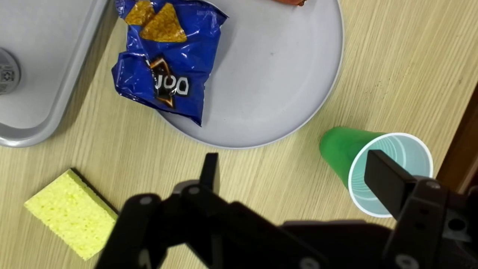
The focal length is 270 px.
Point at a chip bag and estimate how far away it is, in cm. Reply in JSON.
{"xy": [161, 70], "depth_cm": 28.0}
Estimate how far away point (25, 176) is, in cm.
35.2
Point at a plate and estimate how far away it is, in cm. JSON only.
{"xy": [269, 85], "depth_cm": 36.0}
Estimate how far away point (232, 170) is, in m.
0.384
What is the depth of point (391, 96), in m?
0.387
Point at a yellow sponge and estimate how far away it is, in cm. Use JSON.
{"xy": [67, 206], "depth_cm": 34.9}
